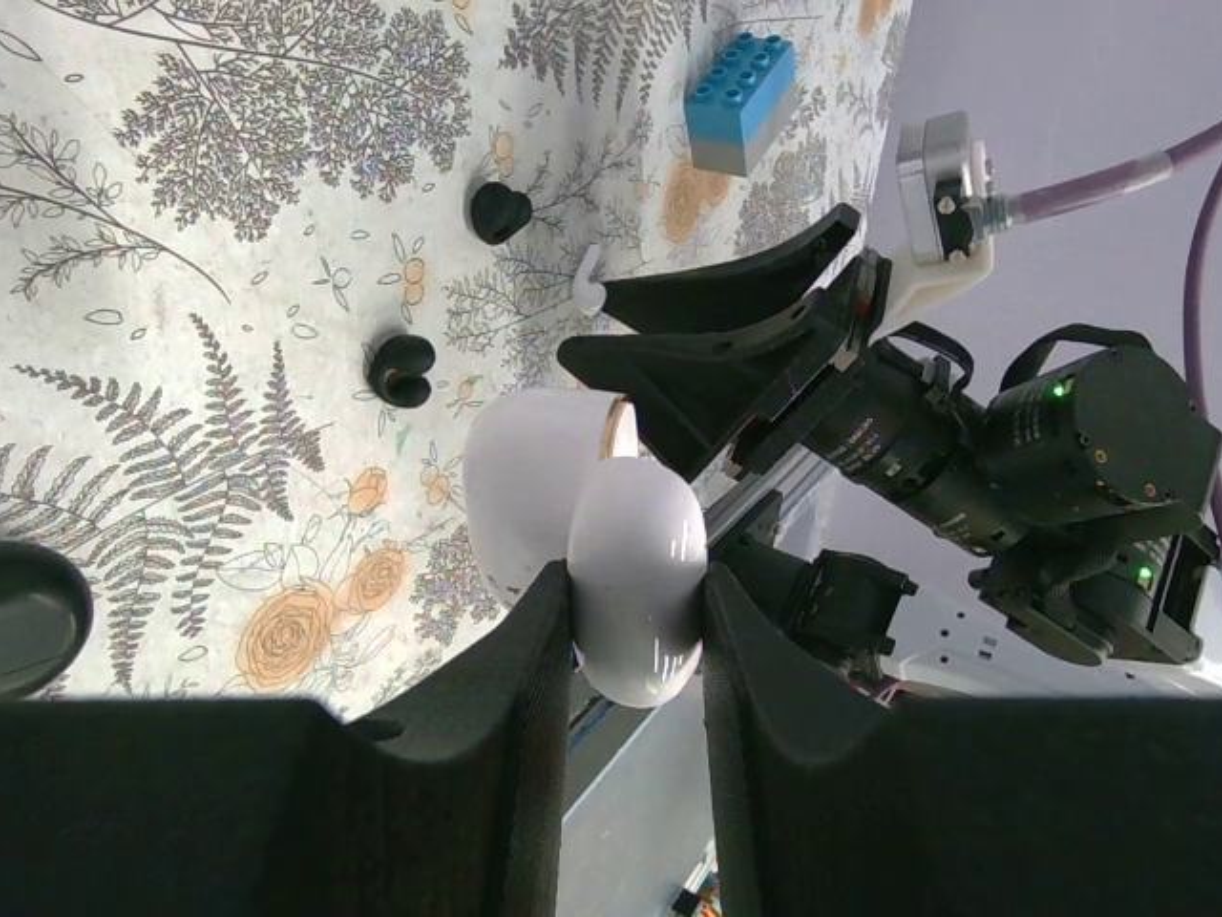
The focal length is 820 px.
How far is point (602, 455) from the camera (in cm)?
14.2
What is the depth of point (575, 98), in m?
0.33
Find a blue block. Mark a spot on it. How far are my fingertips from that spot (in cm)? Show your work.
Where the fingertips would meet: pixel (642, 570), depth ≈ 14.9 cm
Blue block: pixel (732, 100), depth ≈ 39.6 cm
Forward = object depth − fingertip depth = 39.6 − 14.9 = 24.7 cm
Right of the fingertips ≈ 4.0 cm
Down from the fingertips ≈ -19.6 cm
Total distance = √(forward² + right² + down²) = √(24.7² + 4.0² + (-19.6)²) = 31.8 cm
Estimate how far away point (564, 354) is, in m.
0.35
